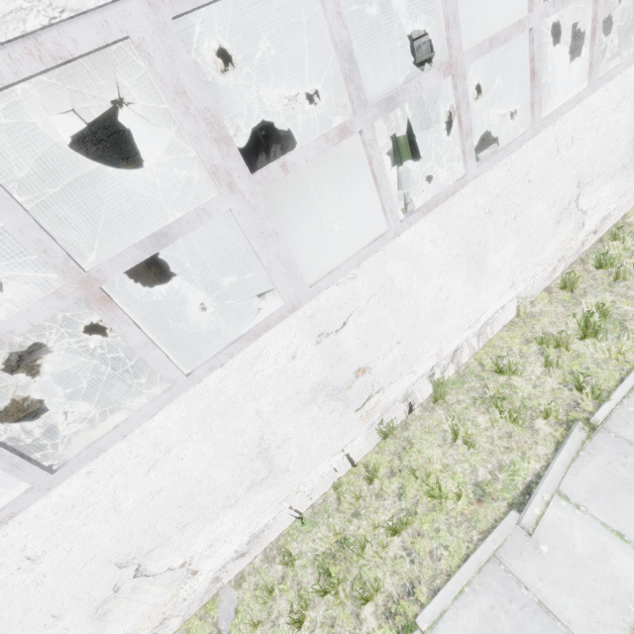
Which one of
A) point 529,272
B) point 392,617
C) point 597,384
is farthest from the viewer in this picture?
point 529,272

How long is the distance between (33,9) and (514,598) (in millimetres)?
5716

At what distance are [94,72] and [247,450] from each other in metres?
11.4

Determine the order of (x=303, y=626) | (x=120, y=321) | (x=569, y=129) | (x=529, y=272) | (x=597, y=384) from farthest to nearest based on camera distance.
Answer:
(x=529, y=272) → (x=569, y=129) → (x=597, y=384) → (x=303, y=626) → (x=120, y=321)

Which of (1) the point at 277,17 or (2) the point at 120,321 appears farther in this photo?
(1) the point at 277,17

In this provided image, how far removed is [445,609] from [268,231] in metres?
4.07

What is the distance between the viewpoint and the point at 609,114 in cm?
489

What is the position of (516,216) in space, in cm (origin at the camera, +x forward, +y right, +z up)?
(459, 289, 145)

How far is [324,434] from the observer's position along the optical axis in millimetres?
4105

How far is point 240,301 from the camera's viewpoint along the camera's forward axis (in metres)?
9.94

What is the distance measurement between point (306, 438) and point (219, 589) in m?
2.32

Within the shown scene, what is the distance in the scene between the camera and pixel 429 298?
13.9 feet

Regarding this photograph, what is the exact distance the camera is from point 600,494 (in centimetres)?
333

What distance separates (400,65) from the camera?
19.7 meters

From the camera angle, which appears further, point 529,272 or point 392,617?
point 529,272

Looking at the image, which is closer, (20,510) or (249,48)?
(20,510)

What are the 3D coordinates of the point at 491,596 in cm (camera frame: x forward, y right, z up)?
(309, 170, -273)

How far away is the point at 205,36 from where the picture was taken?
10.9 metres

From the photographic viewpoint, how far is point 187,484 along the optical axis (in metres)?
3.31

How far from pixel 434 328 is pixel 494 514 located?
229 cm

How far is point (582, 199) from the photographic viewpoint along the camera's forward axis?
17.6 feet

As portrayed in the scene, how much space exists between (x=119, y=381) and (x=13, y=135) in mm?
9174

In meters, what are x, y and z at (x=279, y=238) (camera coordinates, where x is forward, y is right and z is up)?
(2.94, -0.34, 0.73)
